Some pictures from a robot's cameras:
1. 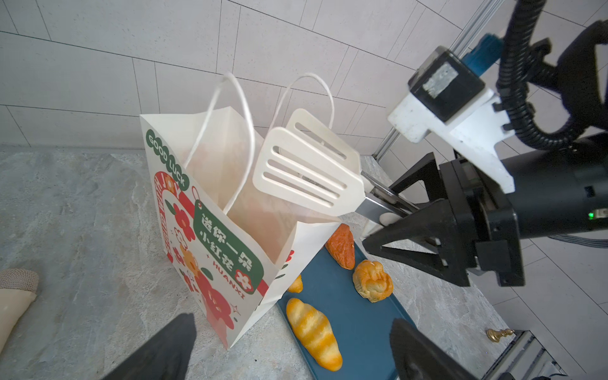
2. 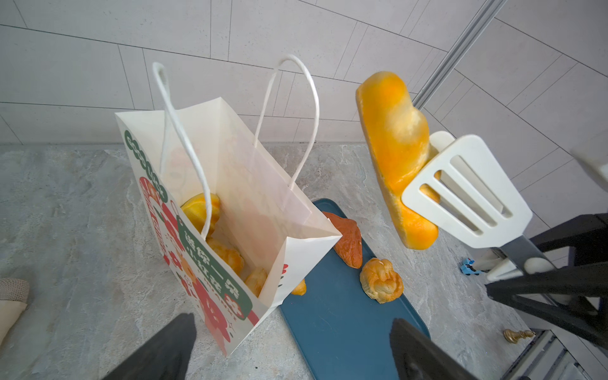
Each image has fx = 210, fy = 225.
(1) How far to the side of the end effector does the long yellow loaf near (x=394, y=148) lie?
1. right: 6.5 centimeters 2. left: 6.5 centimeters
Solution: 1
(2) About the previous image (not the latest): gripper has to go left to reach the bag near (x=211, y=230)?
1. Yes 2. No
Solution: 1
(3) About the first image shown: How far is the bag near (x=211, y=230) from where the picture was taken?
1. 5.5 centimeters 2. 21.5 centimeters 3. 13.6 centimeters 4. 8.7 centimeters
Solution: 2
